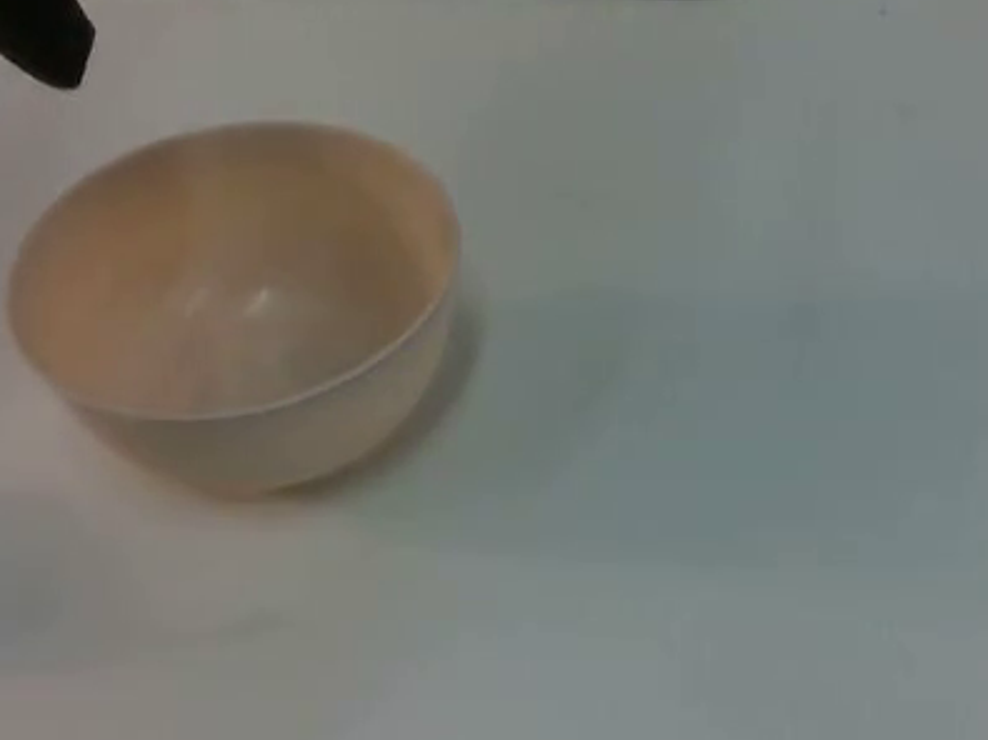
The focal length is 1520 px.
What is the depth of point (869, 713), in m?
0.456
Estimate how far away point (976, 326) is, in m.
0.564
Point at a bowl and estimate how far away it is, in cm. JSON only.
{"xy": [233, 298], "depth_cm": 56.6}
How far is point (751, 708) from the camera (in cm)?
45.9
